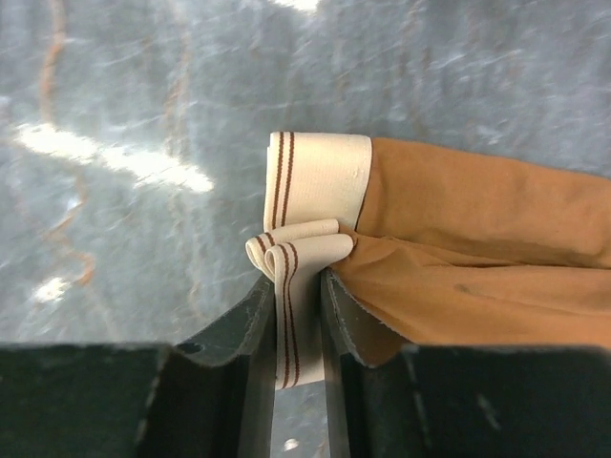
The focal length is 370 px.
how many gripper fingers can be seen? two fingers
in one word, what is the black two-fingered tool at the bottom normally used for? gripping
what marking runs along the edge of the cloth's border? there are thin dark brown stripes along its edge.
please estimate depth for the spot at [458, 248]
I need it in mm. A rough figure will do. 148 millimetres
